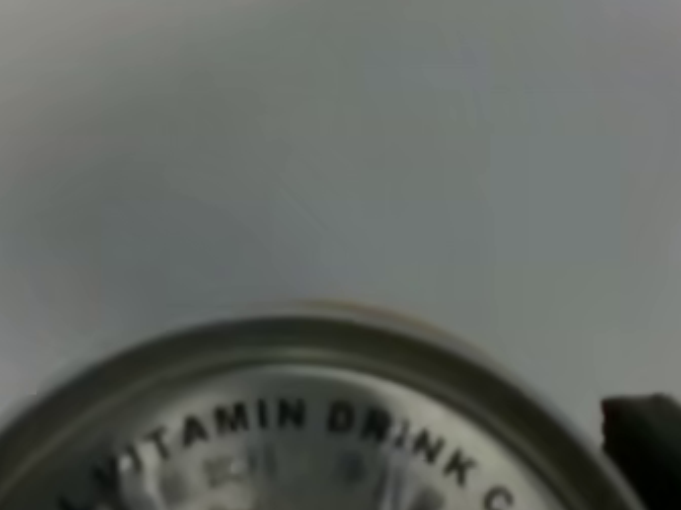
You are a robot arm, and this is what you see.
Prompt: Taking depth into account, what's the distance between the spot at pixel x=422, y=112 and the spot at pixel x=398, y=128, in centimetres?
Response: 0.5cm

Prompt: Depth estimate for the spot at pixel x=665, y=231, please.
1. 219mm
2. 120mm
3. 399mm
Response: 1

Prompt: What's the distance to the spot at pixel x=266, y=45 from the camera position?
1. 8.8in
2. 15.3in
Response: 1

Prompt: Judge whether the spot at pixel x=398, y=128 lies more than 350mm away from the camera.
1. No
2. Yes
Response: 1

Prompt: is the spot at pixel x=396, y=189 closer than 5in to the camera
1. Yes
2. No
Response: 2

